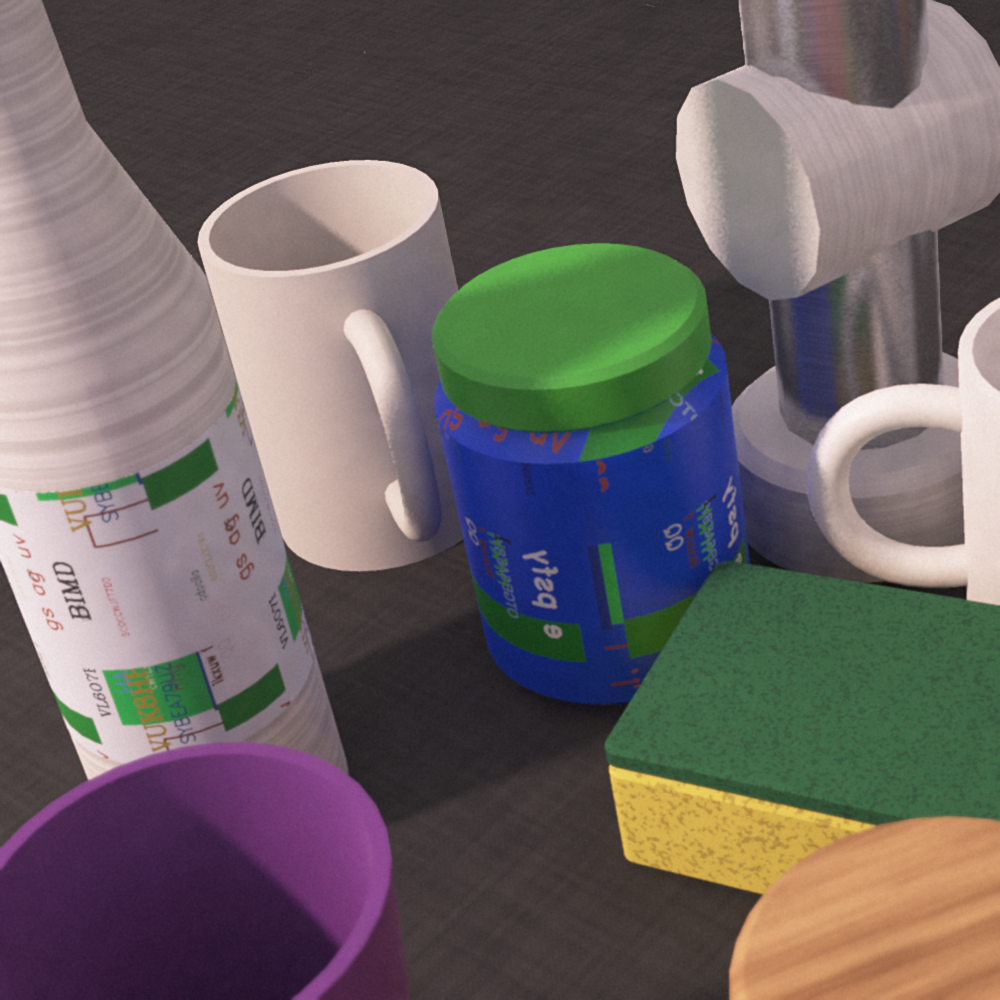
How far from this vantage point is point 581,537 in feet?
1.445

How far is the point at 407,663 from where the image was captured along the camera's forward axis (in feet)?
1.656

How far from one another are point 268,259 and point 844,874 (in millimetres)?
330

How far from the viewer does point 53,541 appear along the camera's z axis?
1.287ft

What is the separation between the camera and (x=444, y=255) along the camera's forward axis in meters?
0.513

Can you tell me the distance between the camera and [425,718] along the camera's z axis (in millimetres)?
485

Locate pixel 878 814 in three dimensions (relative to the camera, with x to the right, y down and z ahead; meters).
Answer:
(0.076, 0.063, 0.385)

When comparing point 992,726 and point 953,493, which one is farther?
point 953,493

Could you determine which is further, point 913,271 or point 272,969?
point 913,271

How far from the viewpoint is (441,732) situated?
480 mm

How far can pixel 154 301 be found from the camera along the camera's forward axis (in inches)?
14.85

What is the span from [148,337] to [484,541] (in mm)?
113

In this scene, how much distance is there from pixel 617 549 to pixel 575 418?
3.6 centimetres

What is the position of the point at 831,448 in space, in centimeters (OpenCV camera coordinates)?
(7.8, -1.2, 44.9)

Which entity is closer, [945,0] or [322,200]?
[322,200]

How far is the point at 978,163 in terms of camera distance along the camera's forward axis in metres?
0.450

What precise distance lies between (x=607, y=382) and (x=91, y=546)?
11.7 centimetres
